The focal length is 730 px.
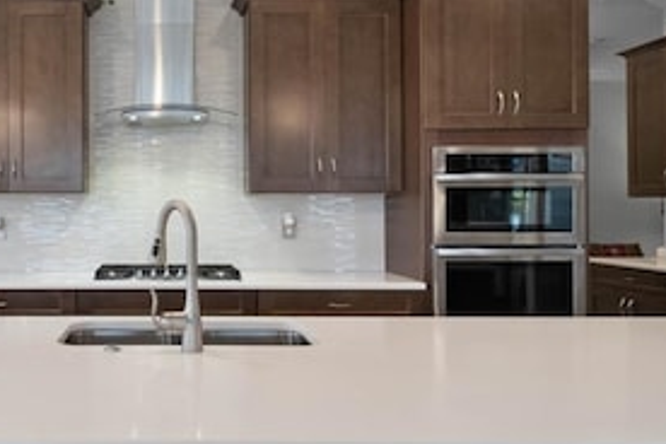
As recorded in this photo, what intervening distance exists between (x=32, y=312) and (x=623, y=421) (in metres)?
2.69

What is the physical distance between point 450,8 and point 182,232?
1.75 metres

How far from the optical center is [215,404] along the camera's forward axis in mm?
1219

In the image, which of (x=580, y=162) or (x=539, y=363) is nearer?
(x=539, y=363)

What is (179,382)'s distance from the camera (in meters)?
1.37

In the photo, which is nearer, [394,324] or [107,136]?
[394,324]

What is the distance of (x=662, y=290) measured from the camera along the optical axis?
490 centimetres

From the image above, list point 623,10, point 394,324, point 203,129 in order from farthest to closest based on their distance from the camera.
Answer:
point 623,10, point 203,129, point 394,324

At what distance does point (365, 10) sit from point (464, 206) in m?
1.10

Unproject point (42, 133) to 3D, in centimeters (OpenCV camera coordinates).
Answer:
(-147, -45, 350)

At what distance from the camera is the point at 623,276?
530cm

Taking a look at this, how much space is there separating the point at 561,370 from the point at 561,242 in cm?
222

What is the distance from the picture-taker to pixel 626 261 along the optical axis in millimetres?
5543

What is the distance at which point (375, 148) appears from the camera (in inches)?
152

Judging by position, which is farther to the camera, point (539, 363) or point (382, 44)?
point (382, 44)

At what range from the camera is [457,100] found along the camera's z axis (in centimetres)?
367

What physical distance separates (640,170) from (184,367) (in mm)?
4728

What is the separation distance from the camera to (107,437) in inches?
39.9

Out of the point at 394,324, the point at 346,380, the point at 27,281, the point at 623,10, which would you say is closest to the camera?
the point at 346,380

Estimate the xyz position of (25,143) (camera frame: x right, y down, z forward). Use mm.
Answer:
(-1560, -400, 3482)

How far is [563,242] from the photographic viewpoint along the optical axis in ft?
12.3

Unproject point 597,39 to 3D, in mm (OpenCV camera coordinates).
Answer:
(1938, -1408, 6213)

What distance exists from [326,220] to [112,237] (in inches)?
47.1
